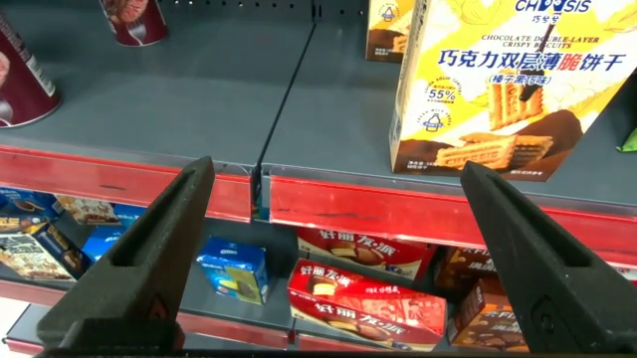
1. How long is the red pack at pixel (374, 309) at its longest point, in millimetres? Answer in JSON.
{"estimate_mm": 242}
2. How far back from the lens is the yellow-and-brown biscuit box at pixel (519, 65), in millimetres? Answer in JSON.
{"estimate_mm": 184}
